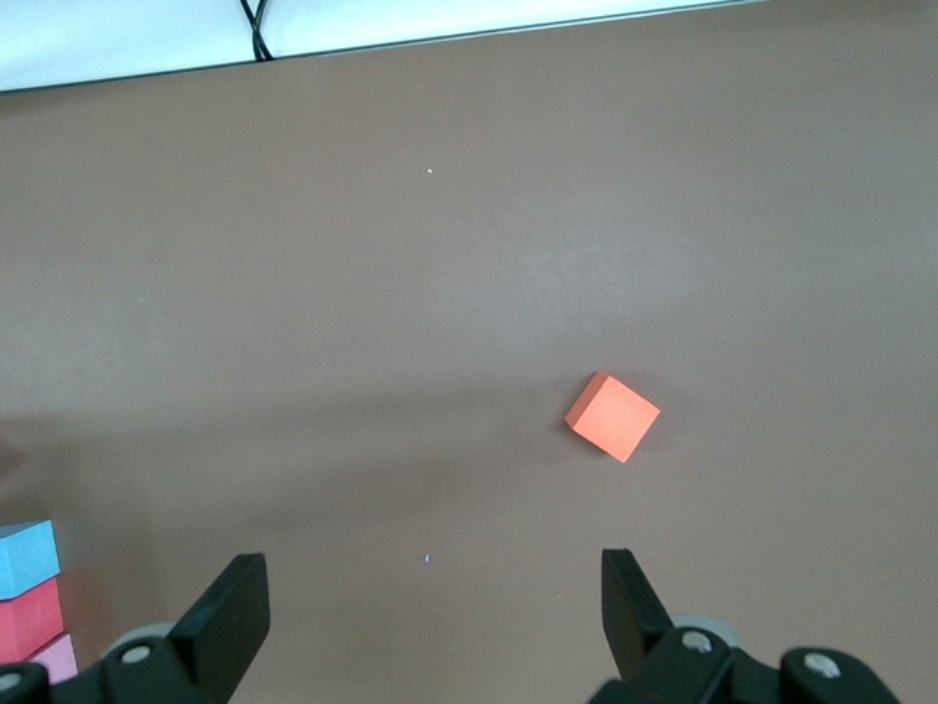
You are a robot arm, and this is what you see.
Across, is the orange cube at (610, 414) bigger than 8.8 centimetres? No
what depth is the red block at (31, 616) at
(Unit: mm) I'd estimate 584 millimetres.
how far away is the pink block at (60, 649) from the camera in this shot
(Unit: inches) Looks like 24.0 inches.
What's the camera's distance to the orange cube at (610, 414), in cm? About 53.0 centimetres from the camera.
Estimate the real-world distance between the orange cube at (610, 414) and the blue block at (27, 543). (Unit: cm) Roughly 61.0 centimetres.
